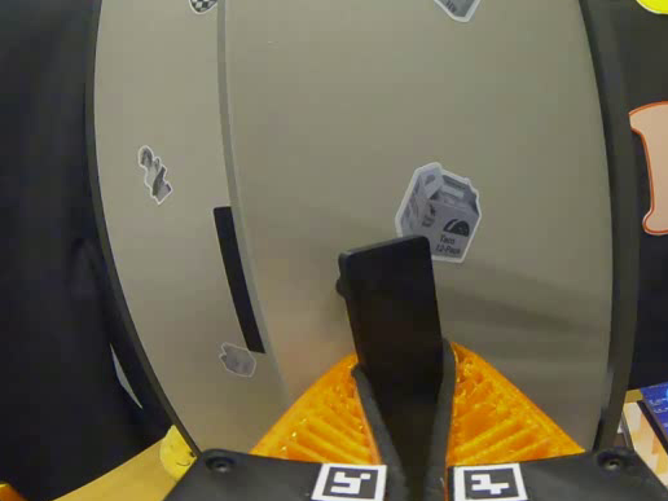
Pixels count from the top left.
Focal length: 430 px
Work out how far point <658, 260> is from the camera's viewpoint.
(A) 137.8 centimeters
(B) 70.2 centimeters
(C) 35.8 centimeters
(B)
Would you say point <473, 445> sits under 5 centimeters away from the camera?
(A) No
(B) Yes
(A)
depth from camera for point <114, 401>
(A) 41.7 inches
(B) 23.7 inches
(A)
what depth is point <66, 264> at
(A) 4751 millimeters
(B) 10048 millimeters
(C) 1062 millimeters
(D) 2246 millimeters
(C)
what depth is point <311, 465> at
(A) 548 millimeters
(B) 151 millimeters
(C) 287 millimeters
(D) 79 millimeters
(D)
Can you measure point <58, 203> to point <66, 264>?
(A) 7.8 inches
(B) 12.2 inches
(A)
